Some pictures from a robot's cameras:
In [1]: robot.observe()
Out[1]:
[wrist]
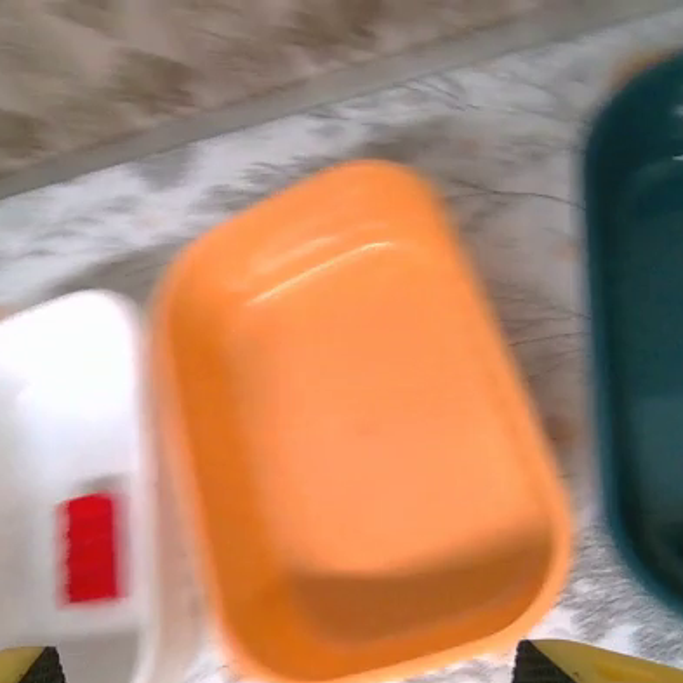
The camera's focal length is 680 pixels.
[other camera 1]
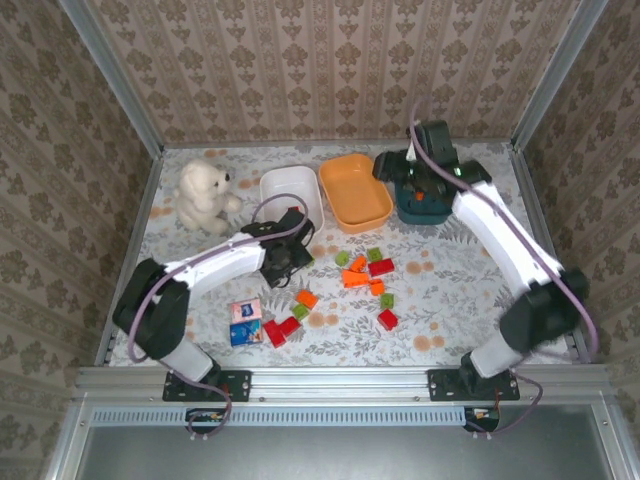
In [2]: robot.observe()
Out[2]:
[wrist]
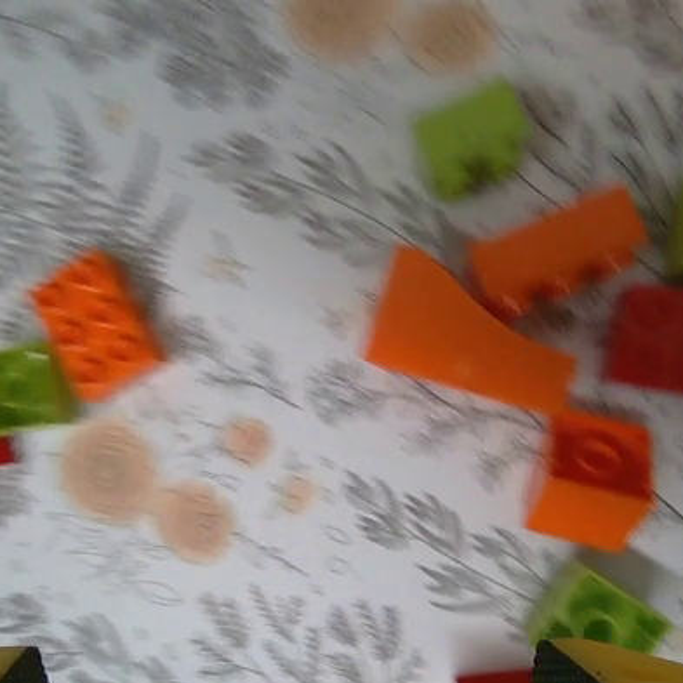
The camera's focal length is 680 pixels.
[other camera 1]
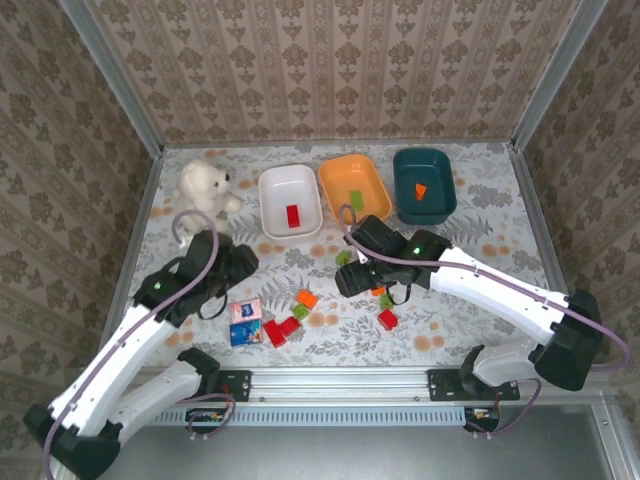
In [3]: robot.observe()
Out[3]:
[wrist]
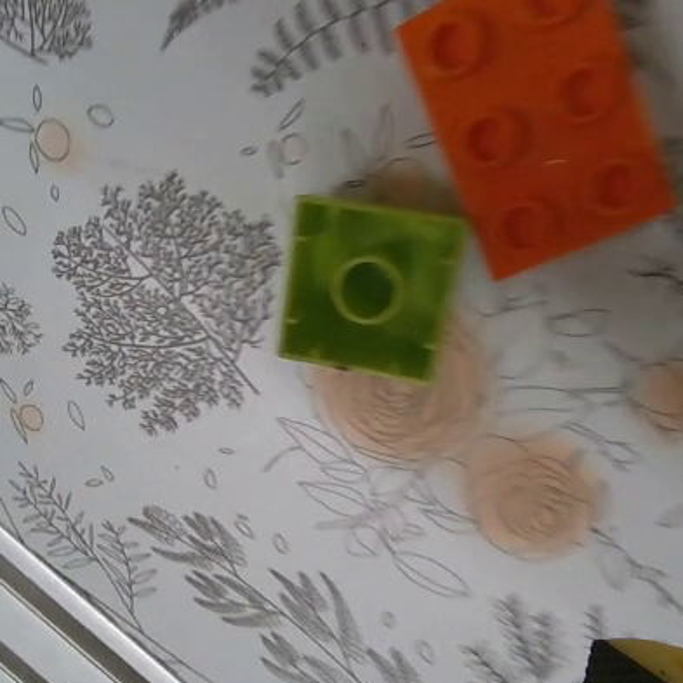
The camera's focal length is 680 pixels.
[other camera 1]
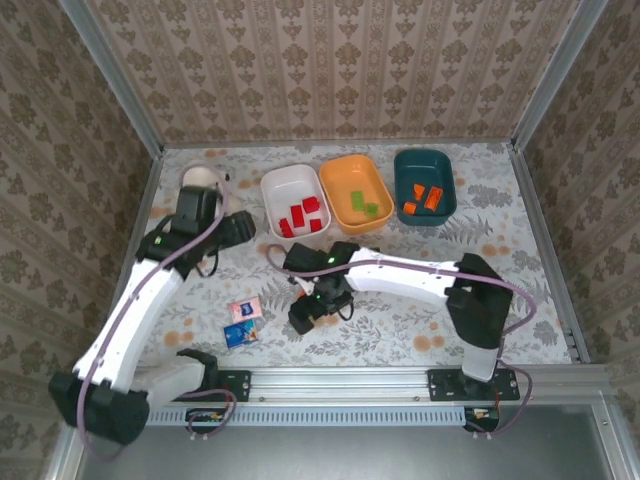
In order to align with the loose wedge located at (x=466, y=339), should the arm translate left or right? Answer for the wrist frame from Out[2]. right
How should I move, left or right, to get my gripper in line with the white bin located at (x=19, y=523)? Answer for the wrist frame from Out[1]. left
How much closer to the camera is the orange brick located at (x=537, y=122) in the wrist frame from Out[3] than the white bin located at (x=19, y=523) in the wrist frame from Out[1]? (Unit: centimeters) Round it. 34
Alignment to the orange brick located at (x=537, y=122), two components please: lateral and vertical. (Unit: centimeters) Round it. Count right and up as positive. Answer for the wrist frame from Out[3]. (+4, +7)
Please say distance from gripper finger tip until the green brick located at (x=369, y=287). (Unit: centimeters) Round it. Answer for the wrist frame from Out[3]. 7
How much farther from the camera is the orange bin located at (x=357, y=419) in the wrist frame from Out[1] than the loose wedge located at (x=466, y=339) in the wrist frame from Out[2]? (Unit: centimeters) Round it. 16
